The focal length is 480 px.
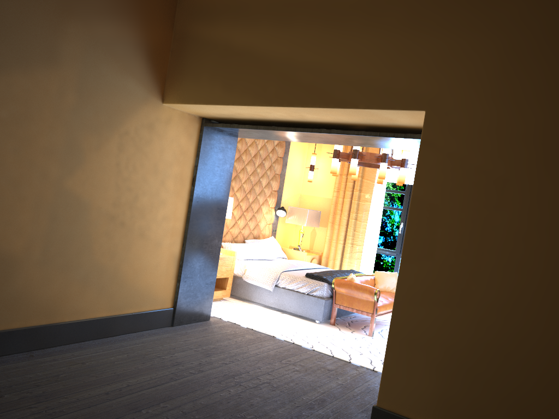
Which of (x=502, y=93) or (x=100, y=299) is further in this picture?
(x=100, y=299)

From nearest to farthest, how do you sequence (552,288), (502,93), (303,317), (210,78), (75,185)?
(552,288)
(502,93)
(75,185)
(210,78)
(303,317)

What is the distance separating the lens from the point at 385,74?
3371 millimetres

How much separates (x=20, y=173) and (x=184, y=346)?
2051 mm

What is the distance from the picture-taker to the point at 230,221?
7.44m

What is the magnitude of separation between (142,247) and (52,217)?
3.22 feet

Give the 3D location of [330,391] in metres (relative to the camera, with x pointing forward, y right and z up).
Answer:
(3.94, 0.42, -1.40)

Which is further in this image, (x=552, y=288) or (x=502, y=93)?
(x=502, y=93)

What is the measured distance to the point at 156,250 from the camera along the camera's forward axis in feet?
15.6

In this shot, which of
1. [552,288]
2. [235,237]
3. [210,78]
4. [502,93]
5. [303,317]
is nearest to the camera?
[552,288]

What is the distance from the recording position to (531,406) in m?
2.78

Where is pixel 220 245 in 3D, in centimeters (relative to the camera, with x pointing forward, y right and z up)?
(550, -67, -30)

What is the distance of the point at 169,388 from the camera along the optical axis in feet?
11.5

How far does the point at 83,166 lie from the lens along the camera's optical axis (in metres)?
3.95

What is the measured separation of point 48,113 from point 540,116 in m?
3.37

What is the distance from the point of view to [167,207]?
15.7 ft

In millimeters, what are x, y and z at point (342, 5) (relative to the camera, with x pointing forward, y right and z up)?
(3583, 467, 1585)

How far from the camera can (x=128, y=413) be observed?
3028 millimetres

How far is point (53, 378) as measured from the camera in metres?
3.35

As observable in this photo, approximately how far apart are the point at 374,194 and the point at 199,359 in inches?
196

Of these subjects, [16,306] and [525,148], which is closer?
[525,148]

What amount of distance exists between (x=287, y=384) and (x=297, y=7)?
3.01 meters

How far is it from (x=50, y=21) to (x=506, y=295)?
3.64 m
